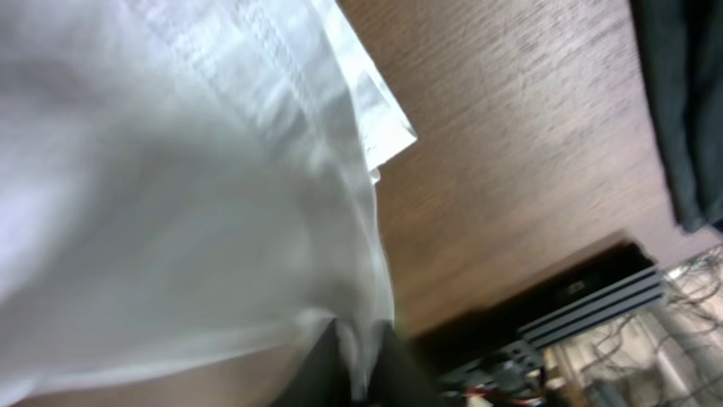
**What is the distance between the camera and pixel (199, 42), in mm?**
128

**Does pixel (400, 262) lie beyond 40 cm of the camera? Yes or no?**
no

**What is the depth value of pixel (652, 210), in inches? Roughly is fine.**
9

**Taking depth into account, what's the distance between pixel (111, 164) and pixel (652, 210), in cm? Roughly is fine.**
30

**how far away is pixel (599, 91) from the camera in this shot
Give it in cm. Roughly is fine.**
17

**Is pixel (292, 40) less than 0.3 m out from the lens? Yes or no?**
yes

